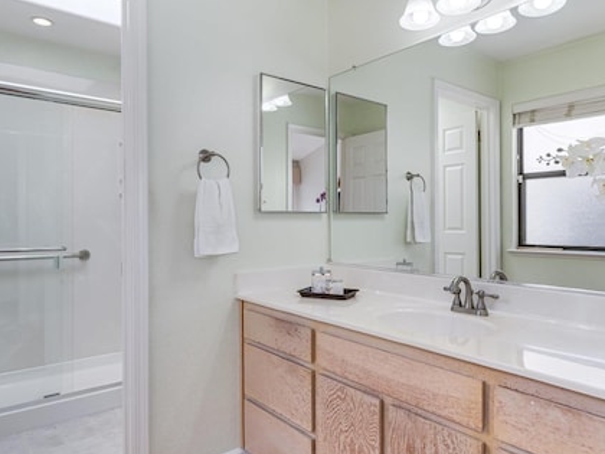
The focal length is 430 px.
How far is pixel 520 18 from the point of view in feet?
4.95

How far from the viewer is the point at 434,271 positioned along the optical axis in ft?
6.09

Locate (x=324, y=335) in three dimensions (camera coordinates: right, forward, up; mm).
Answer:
(85, 1558, -387)

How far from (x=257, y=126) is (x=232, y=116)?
0.13 metres

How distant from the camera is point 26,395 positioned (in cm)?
279

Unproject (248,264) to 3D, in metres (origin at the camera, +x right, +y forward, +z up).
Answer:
(-0.25, 2.10, -0.18)

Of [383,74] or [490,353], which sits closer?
[490,353]

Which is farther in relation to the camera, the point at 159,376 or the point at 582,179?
the point at 159,376

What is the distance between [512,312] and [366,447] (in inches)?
27.6

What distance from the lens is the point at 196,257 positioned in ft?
6.24

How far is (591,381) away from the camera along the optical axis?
878mm

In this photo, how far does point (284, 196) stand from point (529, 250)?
117 cm

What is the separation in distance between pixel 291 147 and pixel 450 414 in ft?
4.87

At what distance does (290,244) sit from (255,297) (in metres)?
0.38

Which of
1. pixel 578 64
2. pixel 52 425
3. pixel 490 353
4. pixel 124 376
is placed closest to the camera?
pixel 490 353

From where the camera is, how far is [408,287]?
6.30 ft

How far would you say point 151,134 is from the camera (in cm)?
181

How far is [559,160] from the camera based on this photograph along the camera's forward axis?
4.71ft

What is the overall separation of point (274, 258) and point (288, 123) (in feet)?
2.29

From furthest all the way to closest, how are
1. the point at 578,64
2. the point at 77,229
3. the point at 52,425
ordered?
the point at 77,229 → the point at 52,425 → the point at 578,64

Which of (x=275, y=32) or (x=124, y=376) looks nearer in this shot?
(x=124, y=376)

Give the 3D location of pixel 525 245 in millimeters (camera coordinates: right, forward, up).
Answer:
(828, 1541, -69)

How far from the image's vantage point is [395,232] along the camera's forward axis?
2.05m
